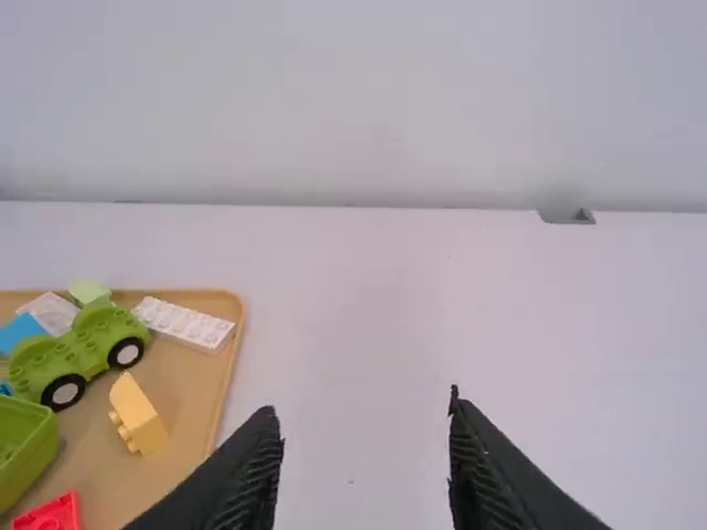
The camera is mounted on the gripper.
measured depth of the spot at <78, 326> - 13.8 inches.
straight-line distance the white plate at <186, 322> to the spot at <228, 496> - 13.5 inches.
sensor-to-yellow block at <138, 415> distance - 11.2 inches.
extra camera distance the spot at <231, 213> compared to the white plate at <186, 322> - 6.3 inches.
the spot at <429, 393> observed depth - 13.3 inches.
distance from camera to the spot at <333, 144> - 20.9 inches.
